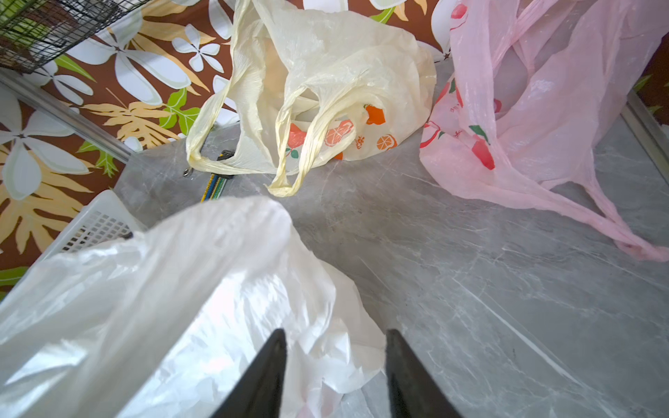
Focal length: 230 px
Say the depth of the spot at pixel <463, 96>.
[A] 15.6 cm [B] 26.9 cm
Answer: B
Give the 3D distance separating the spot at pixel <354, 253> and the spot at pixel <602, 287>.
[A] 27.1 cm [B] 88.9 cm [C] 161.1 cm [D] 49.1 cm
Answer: A
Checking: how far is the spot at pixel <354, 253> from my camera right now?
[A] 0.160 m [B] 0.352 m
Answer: B
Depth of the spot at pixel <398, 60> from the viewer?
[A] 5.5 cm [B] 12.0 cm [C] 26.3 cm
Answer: C
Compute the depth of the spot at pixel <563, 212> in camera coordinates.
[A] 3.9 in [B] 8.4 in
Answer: B
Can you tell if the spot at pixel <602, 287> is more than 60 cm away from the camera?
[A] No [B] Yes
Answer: A
